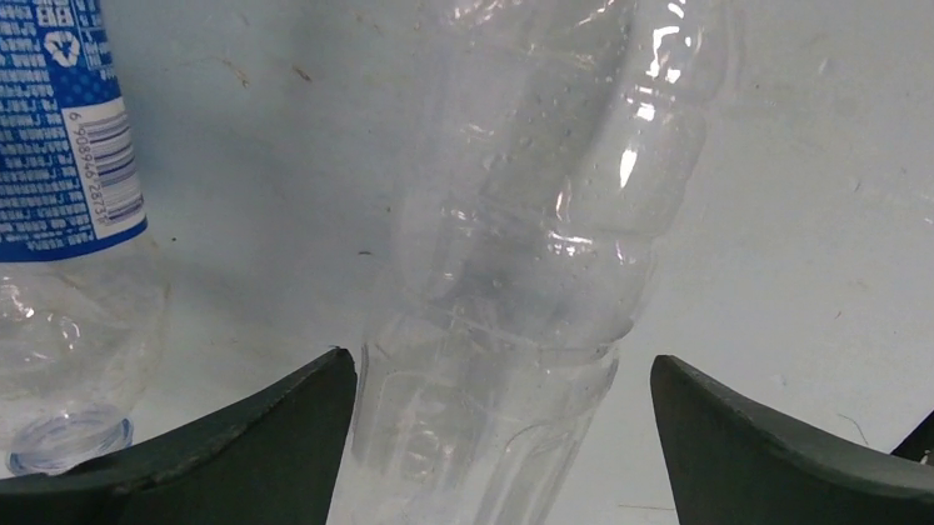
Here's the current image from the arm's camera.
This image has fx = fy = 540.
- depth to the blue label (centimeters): 12.2
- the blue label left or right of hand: left
